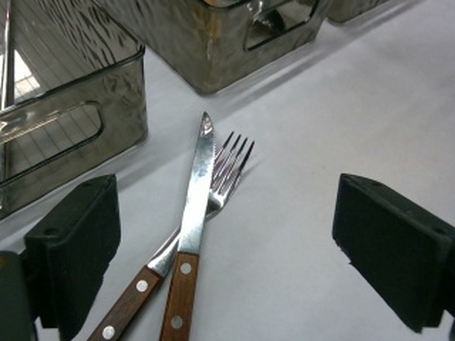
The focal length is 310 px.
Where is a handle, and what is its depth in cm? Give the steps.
Position in the image: (181, 294)
Edges: (168, 295), (194, 300)
Size in pixels = √((194 - 168)² + (300 - 295)²) = 26 px
Physical size ≈ 1.4 cm
Depth = focal length × physical size / size in pixels = 310 × 1.4 / 26 = 16.7 cm
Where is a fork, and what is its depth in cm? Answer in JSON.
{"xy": [145, 283], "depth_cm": 16.6}
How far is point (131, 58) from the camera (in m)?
0.160
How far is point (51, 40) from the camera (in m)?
0.270
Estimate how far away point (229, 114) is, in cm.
24.6
